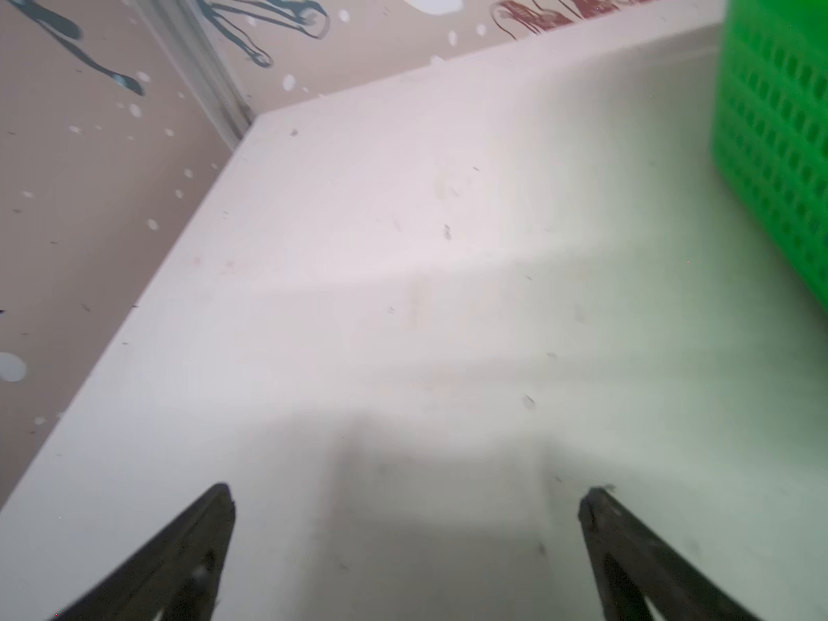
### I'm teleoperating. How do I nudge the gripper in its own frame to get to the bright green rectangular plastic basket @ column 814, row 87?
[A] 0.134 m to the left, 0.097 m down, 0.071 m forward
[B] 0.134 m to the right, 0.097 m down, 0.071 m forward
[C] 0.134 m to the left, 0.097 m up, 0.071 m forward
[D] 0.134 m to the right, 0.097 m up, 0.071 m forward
D

